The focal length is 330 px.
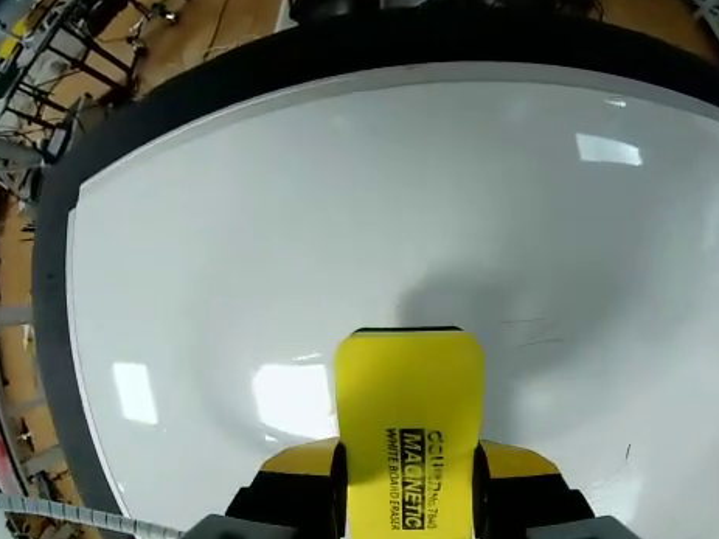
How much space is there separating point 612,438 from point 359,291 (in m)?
0.172

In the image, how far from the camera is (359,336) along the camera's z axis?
0.316 feet

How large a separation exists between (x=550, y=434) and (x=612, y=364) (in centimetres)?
5.3

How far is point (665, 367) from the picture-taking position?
0.123 meters

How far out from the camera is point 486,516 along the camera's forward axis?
0.058 m

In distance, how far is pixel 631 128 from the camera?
0.136 m

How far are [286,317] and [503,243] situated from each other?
12.0 centimetres

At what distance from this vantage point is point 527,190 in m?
0.150

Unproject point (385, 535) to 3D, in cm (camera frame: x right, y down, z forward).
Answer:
(0.5, 9.2, 8.6)

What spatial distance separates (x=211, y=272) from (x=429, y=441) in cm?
15.7

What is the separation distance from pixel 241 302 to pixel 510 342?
0.486ft

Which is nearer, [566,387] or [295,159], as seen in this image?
[566,387]

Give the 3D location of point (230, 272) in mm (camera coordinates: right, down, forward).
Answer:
(-76, 0, 183)

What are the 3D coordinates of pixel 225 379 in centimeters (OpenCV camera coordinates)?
(-8.3, 6.4, 18.0)

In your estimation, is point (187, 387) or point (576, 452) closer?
point (576, 452)

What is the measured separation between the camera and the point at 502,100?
154mm

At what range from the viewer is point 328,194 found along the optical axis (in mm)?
173

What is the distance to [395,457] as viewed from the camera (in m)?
0.089

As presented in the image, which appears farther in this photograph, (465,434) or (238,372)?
(238,372)

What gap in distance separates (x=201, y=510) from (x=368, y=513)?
19.1cm

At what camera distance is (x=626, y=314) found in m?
0.133
